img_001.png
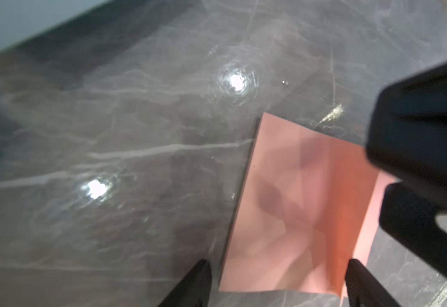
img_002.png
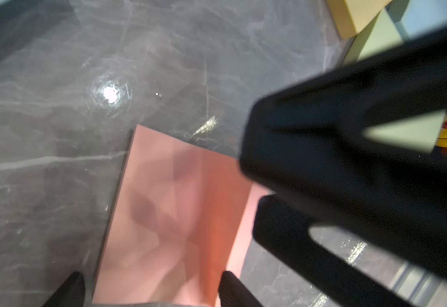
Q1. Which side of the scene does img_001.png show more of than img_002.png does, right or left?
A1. left

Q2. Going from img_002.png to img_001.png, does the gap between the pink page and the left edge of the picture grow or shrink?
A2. grow

